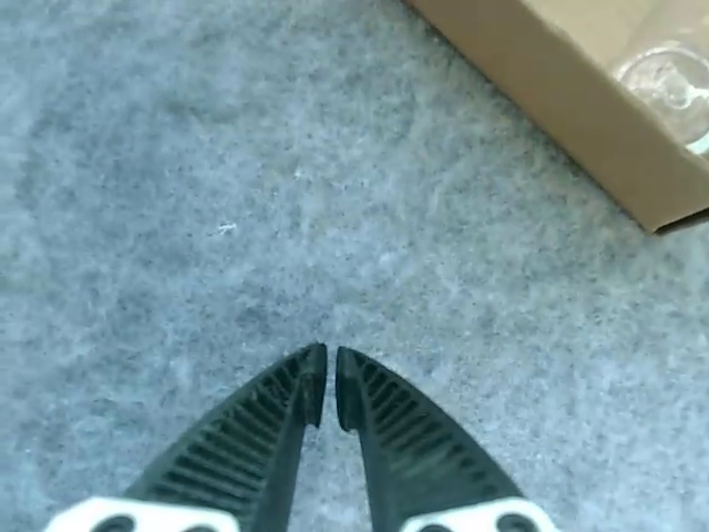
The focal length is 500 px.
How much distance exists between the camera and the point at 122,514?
0.07 metres

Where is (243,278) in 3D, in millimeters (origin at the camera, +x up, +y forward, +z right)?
(-4, 148, -37)

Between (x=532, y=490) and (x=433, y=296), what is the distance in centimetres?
5.9

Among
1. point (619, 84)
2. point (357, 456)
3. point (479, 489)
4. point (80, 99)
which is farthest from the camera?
point (80, 99)

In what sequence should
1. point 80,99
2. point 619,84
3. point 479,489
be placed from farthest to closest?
point 80,99 > point 619,84 > point 479,489

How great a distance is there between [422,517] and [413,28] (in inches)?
5.59

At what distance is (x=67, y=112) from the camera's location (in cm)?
15.7

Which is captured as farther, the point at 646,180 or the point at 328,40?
the point at 328,40

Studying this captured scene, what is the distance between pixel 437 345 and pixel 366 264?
31mm

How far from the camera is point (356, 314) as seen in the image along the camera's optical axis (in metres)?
0.14

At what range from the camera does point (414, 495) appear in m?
0.08

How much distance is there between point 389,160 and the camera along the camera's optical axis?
15.3cm

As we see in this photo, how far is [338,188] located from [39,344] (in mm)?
97

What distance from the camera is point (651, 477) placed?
0.14 m

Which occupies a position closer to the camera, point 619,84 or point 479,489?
point 479,489

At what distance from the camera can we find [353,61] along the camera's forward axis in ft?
0.52

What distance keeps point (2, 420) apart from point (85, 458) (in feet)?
0.09

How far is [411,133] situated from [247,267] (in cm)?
6.5

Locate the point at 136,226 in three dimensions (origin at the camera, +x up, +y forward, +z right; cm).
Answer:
(1.2, 15.1, -6.9)

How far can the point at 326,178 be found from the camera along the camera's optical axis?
152 millimetres

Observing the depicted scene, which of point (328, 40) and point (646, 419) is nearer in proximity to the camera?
point (646, 419)

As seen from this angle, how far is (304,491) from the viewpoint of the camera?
0.14 meters

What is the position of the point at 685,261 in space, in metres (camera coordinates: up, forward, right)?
(0.002, 0.146, 0.092)
